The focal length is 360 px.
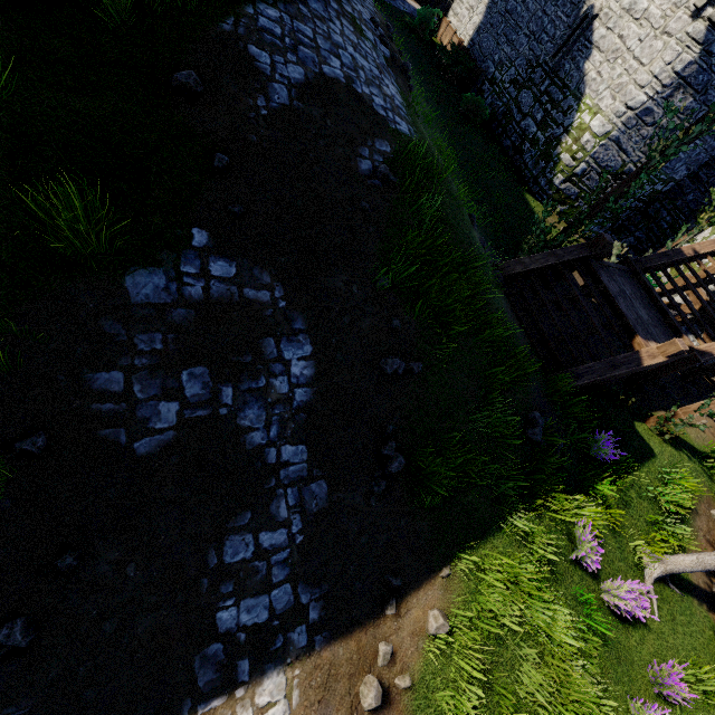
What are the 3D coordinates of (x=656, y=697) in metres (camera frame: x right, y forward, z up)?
(5.03, 6.02, -5.73)

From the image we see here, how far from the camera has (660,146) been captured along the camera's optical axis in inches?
341

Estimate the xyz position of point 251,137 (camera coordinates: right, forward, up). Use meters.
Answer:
(-1.46, 4.95, 3.04)

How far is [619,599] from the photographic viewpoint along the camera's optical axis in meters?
6.09

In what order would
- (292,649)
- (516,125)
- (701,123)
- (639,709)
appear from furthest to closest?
(516,125), (701,123), (639,709), (292,649)

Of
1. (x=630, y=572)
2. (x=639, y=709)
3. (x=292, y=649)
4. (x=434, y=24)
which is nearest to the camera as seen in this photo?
(x=292, y=649)

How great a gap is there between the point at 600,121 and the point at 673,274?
7.49m

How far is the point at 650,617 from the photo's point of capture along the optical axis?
22.5 ft

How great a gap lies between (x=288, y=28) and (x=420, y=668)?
9591mm

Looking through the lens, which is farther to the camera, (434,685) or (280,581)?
(434,685)

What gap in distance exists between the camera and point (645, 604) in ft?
20.8

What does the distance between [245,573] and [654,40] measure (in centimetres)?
2112

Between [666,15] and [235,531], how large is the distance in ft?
69.8

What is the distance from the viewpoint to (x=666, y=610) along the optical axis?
712 cm

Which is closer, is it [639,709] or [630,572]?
[639,709]

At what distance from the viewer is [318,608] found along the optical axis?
170 inches

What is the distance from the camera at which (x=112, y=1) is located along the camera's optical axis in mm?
4398

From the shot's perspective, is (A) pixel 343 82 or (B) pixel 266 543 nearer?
(B) pixel 266 543

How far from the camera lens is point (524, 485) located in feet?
19.3

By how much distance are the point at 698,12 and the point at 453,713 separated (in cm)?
2105

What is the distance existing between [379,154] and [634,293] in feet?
27.1

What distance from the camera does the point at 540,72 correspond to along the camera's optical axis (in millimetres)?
17109

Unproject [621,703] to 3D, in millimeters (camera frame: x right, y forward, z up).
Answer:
(4198, 5680, -5493)
